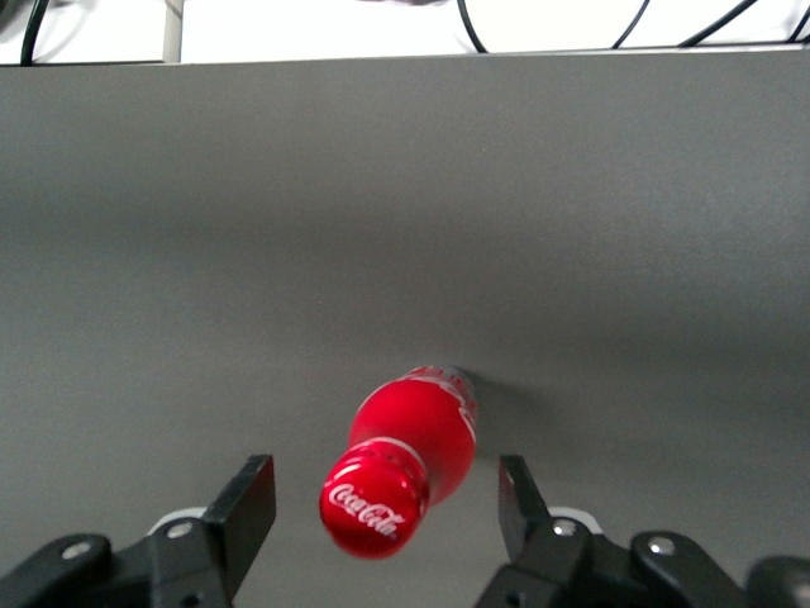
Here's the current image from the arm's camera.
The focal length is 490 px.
the red cap at pixel x=375, y=493, width
Measure in cm.
2.4
If you measured straight from the bottle at pixel x=409, y=455 to the red cap at pixel x=375, y=493 with a ruler, what would you get, in cm?
1.3
Say the depth of the bottle at pixel x=409, y=455. Measure in cm.
12.2
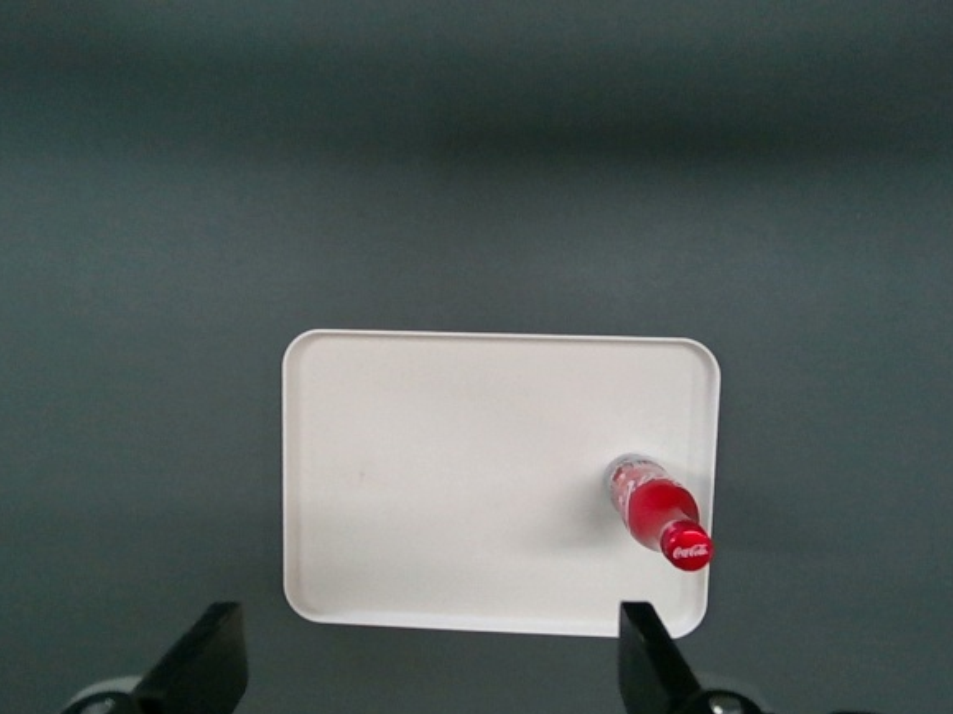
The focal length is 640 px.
If you measured straight from the red cap at pixel x=685, y=543 to the bottle at pixel x=657, y=509 with a ruler, what would you get, in cm?
4.2
Say the depth of the red cap at pixel x=685, y=543. Measure in cm.
35.9
